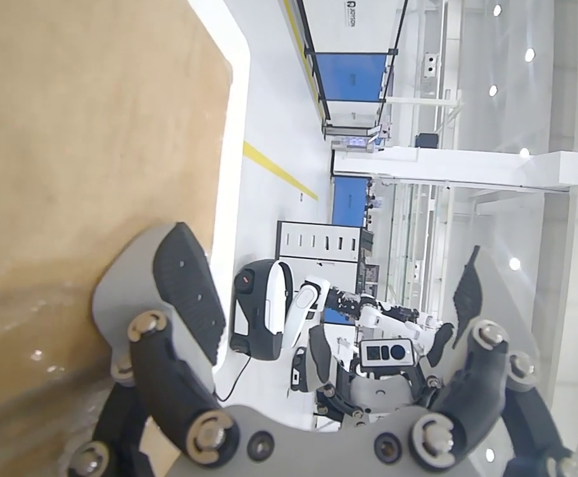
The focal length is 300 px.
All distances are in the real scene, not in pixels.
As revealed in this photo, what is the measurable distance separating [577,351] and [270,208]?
6.195 meters

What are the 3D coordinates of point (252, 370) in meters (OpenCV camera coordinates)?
(-0.320, 1.187, 2.763)

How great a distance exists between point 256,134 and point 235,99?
6.569 ft

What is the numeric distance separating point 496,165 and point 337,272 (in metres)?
4.630

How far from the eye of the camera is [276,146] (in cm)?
298.1

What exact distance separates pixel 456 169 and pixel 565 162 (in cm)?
189.5

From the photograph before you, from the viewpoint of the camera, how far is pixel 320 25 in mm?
3127

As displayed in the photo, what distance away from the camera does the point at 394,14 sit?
2.779 m

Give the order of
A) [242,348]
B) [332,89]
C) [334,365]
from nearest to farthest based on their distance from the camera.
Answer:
1. [334,365]
2. [242,348]
3. [332,89]

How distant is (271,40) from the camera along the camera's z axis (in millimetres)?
2544

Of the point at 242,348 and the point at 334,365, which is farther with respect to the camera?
the point at 242,348

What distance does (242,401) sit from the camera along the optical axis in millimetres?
2575

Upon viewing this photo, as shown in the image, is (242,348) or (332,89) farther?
(332,89)

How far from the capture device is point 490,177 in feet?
17.938

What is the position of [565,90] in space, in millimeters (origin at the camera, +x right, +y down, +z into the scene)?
(5311, -2874, 5025)

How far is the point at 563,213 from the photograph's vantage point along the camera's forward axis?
213.27 inches

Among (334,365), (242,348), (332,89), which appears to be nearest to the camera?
(334,365)

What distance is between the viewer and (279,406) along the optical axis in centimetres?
397.3

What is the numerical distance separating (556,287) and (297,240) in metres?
5.807

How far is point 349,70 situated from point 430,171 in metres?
3.022

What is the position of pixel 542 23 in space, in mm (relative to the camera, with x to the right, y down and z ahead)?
(4779, -4129, 4902)

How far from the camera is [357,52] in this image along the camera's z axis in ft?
11.451
